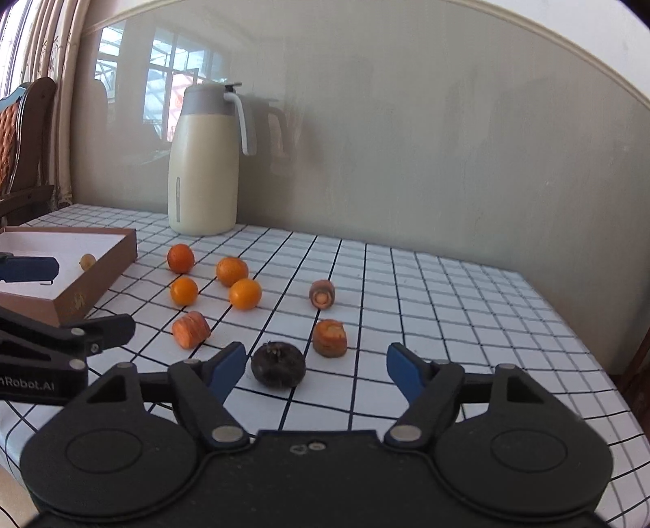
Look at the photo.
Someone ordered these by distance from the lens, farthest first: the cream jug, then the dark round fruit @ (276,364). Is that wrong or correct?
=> correct
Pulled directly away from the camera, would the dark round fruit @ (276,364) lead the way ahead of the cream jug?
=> no
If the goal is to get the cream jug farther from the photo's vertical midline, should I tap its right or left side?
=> right
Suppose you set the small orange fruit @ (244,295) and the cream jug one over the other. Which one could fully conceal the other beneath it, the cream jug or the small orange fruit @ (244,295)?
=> the cream jug
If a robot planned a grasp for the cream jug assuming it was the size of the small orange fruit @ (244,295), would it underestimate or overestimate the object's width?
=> underestimate
